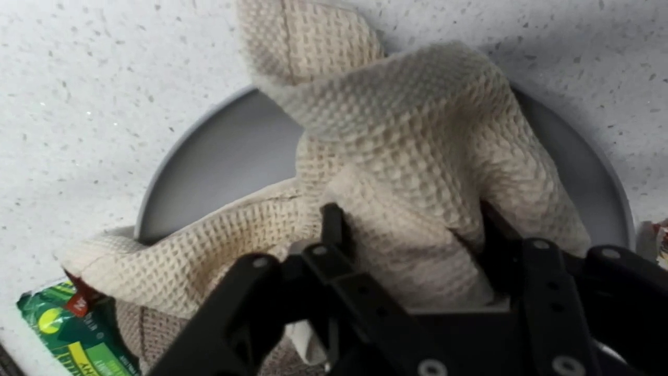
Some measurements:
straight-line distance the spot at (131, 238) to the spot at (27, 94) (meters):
0.088
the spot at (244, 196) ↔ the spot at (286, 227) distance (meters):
0.031
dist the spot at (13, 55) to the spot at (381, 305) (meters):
0.205
